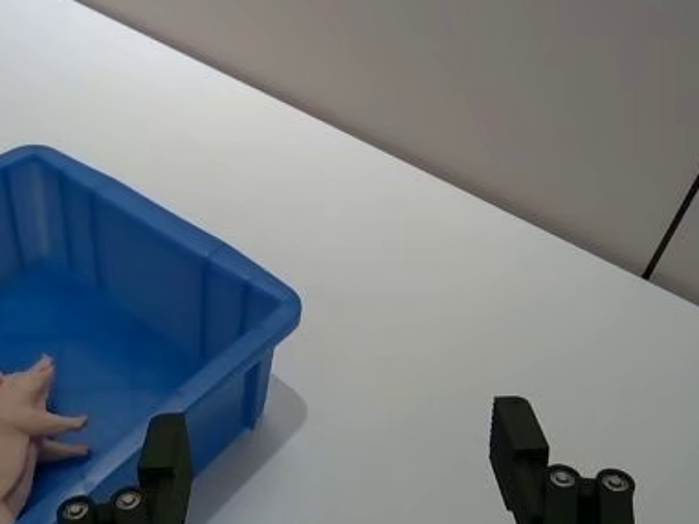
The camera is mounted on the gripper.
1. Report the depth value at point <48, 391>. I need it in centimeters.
Roughly 32.2 cm.
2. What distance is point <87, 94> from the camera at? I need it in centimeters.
Roughly 54.5 cm.
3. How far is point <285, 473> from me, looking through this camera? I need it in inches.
Roughly 12.8 in.
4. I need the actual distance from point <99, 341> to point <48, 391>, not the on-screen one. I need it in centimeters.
Roughly 4.4 cm.
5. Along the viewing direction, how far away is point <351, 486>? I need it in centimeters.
Roughly 32.6 cm.
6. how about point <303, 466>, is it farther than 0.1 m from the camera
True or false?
True.
